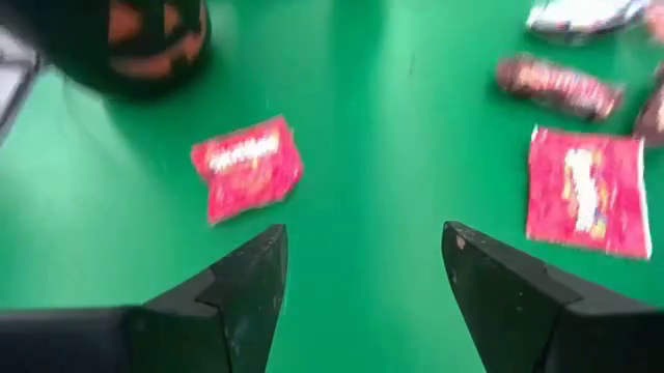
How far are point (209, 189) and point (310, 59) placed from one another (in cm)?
16.4

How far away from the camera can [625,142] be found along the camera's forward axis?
0.806 feet

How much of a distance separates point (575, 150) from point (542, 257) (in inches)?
3.39

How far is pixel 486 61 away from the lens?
1.027 ft

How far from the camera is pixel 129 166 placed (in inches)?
11.81

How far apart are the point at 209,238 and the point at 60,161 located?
0.177 meters

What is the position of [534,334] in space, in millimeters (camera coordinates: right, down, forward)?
(40, 29, 66)

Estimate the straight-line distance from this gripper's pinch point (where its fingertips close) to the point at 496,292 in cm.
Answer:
4.3

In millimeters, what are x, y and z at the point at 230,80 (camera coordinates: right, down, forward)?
(-99, -105, 339)

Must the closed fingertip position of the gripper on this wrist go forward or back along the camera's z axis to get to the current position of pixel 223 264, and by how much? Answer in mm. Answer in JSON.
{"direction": "back", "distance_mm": 33}

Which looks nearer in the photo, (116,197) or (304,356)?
(304,356)

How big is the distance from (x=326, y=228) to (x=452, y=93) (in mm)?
166

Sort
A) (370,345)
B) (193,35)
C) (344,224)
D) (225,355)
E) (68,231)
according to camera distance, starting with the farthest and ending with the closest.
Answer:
(193,35) > (68,231) > (344,224) > (370,345) > (225,355)

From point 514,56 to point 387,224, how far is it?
205 mm

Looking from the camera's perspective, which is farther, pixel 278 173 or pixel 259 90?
pixel 259 90

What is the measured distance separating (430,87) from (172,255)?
0.258 meters

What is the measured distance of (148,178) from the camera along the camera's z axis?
29.2 centimetres

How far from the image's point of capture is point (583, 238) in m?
0.227

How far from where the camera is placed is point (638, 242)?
0.222 metres

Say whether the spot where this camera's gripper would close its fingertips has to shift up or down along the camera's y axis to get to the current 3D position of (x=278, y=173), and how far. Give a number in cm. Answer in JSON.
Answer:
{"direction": "up", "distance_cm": 2.8}

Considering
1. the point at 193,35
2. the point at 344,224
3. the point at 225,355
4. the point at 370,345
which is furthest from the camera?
the point at 193,35

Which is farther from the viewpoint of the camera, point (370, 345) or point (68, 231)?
point (68, 231)

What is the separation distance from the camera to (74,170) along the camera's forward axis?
30.5 centimetres

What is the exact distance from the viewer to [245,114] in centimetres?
31.5

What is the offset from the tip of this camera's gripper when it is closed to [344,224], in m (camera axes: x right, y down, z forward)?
(0.001, 0.010, 0.144)

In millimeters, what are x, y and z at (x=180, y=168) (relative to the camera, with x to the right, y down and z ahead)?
(-130, -15, 294)

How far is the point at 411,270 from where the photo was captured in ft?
0.763
